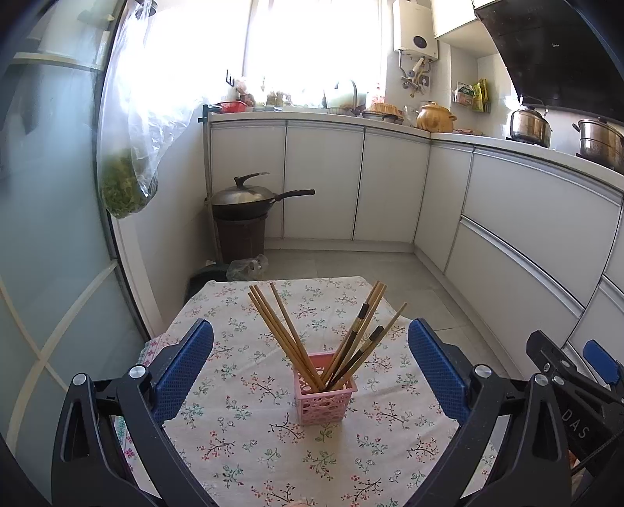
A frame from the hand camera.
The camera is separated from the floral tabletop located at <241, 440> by 267 mm.
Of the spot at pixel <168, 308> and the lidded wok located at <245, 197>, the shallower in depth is the spot at pixel <168, 308>.
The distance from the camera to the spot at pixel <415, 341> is 104 mm.
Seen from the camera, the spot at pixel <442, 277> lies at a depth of 1139 mm.
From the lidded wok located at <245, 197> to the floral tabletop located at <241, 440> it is 892 mm.
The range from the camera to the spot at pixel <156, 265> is 678 mm.
